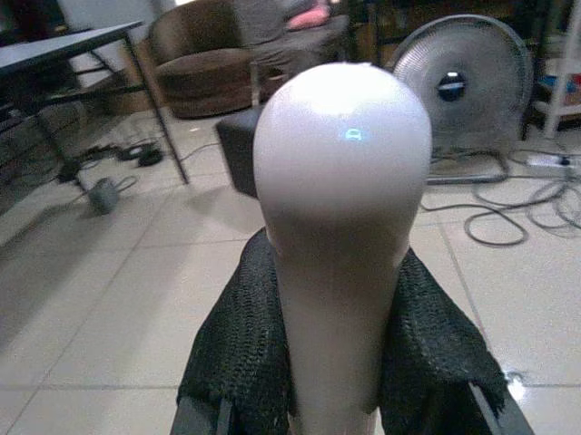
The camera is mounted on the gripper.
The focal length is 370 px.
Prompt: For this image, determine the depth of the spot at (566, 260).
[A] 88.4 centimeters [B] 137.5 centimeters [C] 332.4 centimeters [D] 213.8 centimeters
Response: A

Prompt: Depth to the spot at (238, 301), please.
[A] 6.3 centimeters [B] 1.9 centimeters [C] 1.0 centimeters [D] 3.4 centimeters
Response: A

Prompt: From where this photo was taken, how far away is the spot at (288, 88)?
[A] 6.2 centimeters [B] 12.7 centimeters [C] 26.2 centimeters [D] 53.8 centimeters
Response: A

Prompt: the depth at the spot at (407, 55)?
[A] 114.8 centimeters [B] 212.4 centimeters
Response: A

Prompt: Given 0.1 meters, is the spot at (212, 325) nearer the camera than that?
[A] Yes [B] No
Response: A

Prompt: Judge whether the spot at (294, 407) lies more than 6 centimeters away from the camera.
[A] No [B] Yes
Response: B

